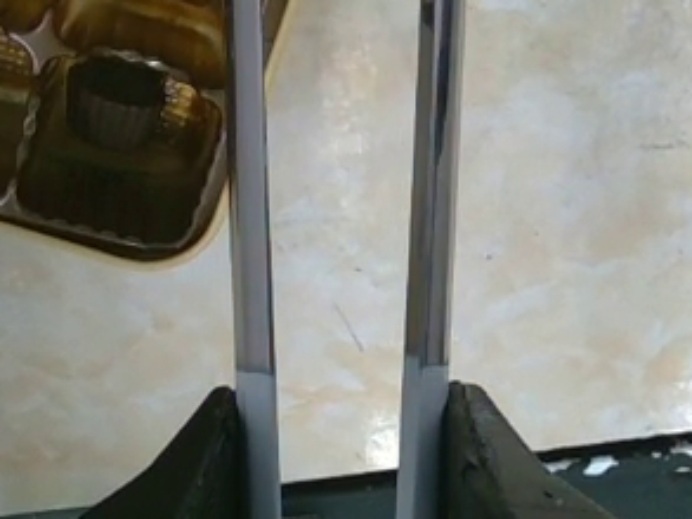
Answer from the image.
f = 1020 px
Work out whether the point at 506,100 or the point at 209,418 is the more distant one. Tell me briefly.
It would be the point at 506,100.
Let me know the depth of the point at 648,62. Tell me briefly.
Maybe 28.8 cm.
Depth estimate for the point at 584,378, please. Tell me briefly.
About 33.7 cm from the camera.
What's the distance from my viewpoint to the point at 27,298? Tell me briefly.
Roughly 31.4 cm from the viewpoint.
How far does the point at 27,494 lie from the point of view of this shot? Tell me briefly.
Roughly 34.9 cm.
